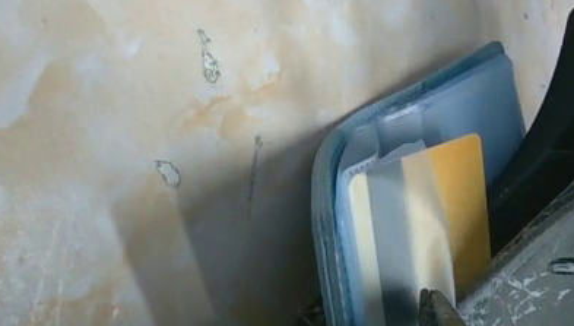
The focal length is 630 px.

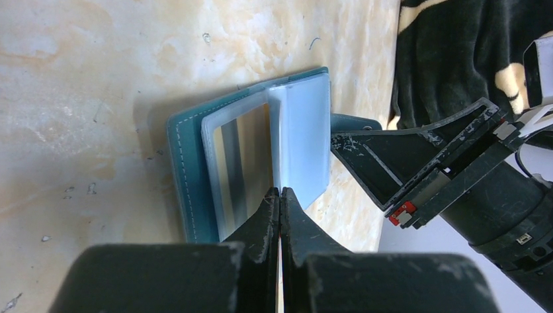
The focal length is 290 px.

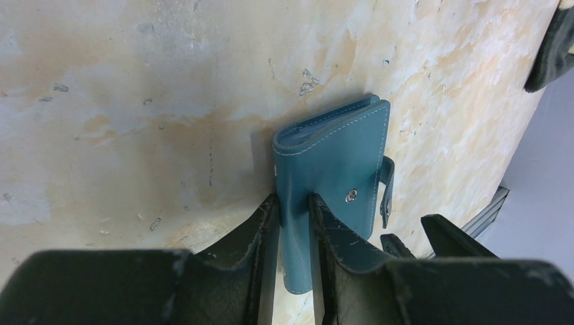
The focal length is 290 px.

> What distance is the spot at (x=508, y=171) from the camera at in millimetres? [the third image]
The camera's distance to the spot at (x=508, y=171) comes out to 561 mm.
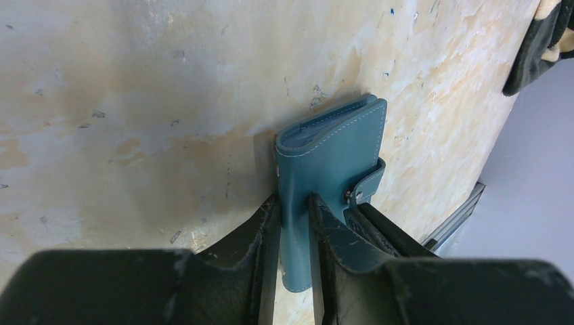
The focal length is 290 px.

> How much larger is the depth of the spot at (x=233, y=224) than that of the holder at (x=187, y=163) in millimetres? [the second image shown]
The depth offset of the spot at (x=233, y=224) relative to the holder at (x=187, y=163) is 33 mm.
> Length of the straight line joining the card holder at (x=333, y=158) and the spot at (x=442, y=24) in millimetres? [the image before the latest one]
Taking depth into account, the card holder at (x=333, y=158) and the spot at (x=442, y=24) are 119 mm apart.
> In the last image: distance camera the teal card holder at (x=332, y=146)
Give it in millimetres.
From where the picture was taken, the teal card holder at (x=332, y=146) is about 142 mm away.
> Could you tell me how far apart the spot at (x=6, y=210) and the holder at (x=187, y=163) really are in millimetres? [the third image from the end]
The distance separating the spot at (x=6, y=210) and the holder at (x=187, y=163) is roughly 59 mm.
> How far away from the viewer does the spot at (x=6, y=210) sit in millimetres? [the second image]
The distance from the camera to the spot at (x=6, y=210) is 80 mm.
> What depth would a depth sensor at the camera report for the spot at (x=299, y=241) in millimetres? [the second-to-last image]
The estimated depth of the spot at (x=299, y=241) from the camera is 156 mm.
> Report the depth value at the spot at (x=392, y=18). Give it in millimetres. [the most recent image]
The spot at (x=392, y=18) appears at a camera distance of 152 mm.
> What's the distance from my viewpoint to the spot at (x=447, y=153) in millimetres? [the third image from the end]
From the lens, the spot at (x=447, y=153) is about 190 mm away.
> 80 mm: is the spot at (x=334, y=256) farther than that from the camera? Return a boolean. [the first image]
True
